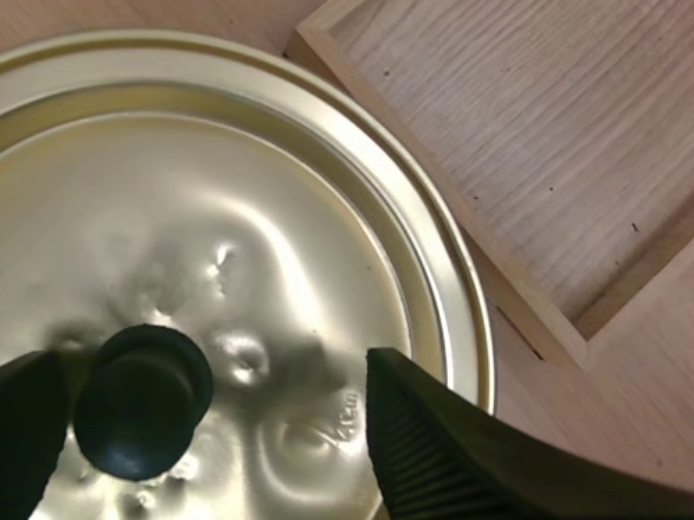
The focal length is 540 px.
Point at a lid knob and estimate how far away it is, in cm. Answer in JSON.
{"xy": [143, 401], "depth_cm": 10.0}
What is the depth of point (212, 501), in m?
0.127
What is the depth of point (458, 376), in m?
0.138
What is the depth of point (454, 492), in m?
0.071
